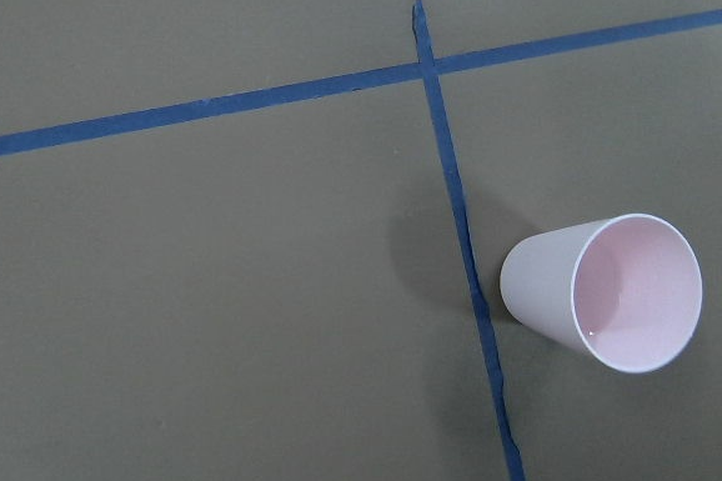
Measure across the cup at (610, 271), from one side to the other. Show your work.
Physical size ~ 7.6 cm
Edges: (573, 349), (639, 214)
Size in pixels = sqrt((639 - 573)**2 + (349 - 214)**2) = 150 px
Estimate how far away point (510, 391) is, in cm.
36.3
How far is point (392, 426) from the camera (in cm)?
34.6
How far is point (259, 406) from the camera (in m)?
0.33
